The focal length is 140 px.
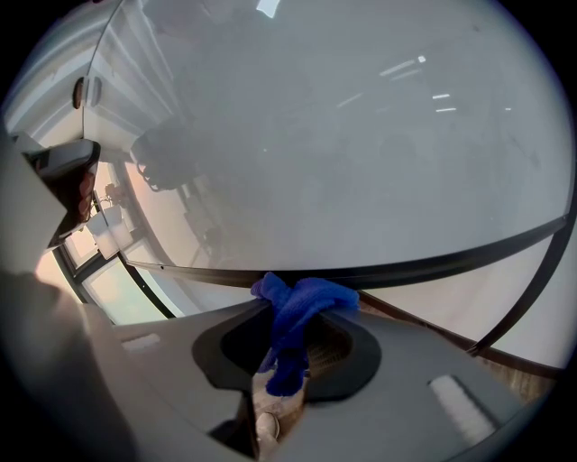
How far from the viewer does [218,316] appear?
65mm

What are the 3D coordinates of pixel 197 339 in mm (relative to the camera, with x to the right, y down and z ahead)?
(-39, 47, 43)

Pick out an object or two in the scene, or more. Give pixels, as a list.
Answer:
- whiteboard [361, 135]

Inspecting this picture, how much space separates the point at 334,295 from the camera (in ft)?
0.28

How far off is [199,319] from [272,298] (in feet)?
0.16

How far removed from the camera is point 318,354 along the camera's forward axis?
0.253 ft

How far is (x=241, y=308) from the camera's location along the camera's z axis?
0.261ft

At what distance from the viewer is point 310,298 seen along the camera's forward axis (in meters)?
0.09

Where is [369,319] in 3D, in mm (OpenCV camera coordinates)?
(45, 49, 62)

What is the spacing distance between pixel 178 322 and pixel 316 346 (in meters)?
0.09

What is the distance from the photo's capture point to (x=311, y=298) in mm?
85

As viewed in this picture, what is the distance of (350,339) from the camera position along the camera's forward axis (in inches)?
2.04

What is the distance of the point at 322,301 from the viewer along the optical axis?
3.33 inches

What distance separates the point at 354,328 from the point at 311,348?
54 millimetres

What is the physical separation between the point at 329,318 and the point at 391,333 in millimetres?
36
